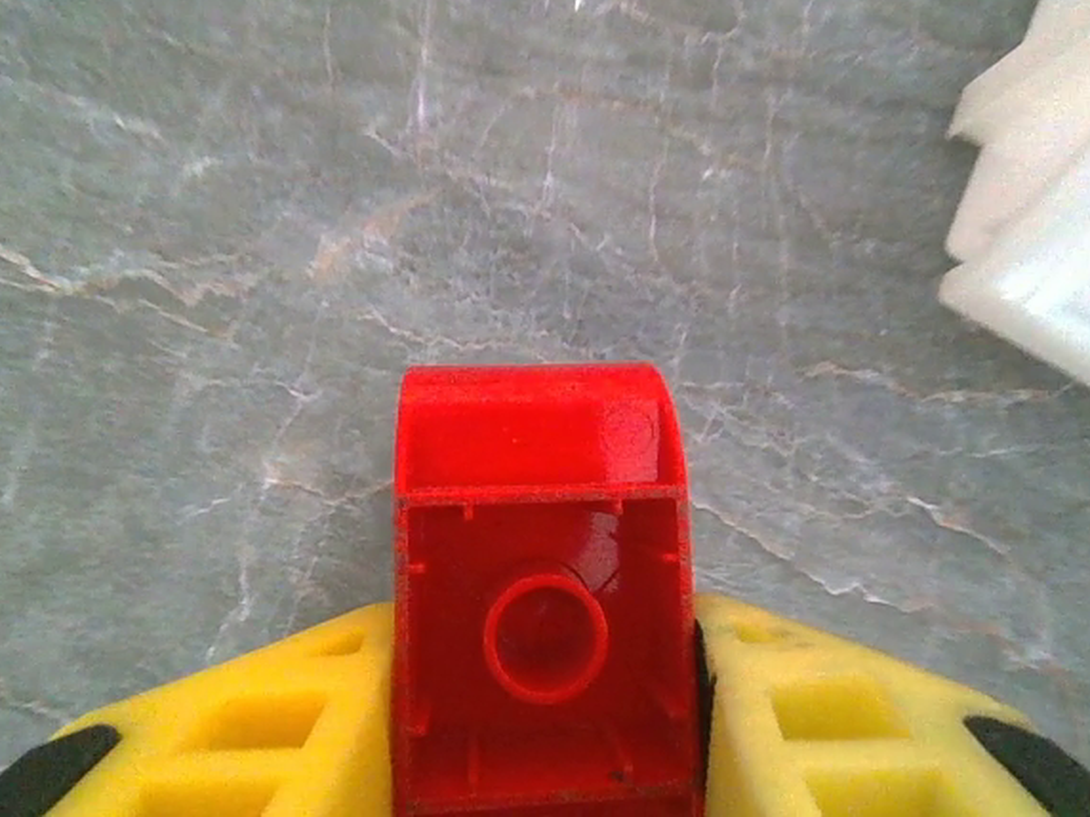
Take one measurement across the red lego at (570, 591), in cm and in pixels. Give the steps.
Actual span ≈ 3.2 cm
Endpoints: (397, 591), (690, 591)
Span in pixels = 690 − 397 = 293 px
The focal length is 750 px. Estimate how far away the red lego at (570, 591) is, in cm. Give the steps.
Depth = focal length × actual span ÷ span in pixels = 750 × 3.2 ÷ 293 = 8.2 cm
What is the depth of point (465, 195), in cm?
14.6
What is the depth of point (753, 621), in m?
0.082
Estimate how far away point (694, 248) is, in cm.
15.3
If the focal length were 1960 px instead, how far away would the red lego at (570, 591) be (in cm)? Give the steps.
Depth = focal length × actual span ÷ span in pixels = 1960 × 3.2 ÷ 293 = 21.4 cm
